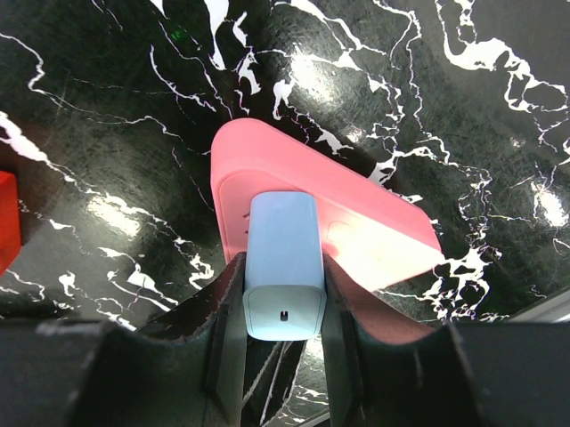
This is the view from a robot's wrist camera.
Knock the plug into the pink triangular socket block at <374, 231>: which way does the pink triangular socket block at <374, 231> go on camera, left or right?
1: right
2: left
1
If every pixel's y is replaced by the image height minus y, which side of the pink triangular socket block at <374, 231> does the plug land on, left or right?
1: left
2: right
1
